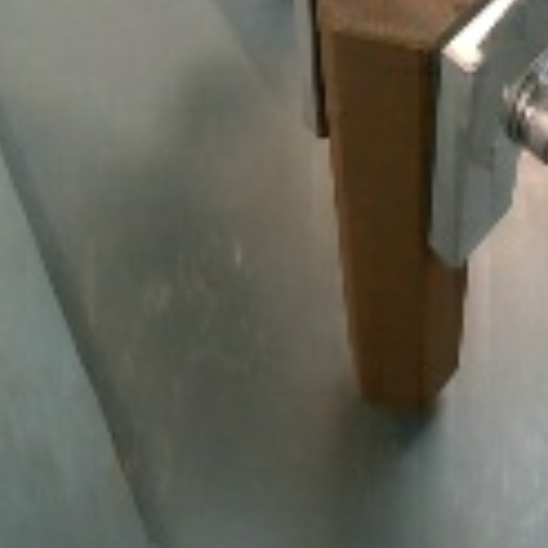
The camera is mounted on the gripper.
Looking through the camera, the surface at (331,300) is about 22.4 centimetres away.
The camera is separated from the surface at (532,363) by 20.5 centimetres.
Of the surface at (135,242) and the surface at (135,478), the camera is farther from the surface at (135,242).
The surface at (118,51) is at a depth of 28.5 centimetres.
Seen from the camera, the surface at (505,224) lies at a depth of 22.7 centimetres.
